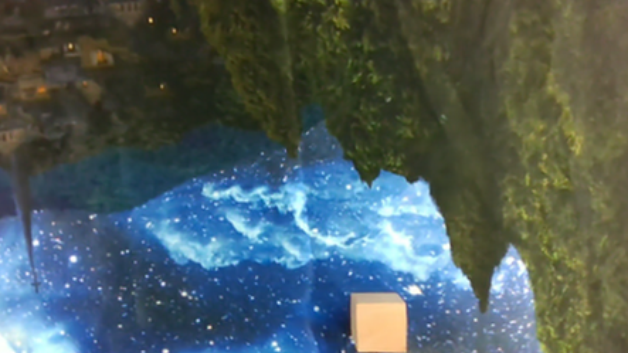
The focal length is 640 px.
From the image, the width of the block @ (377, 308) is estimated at 0.031 meters.
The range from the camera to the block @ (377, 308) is 0.373 meters.
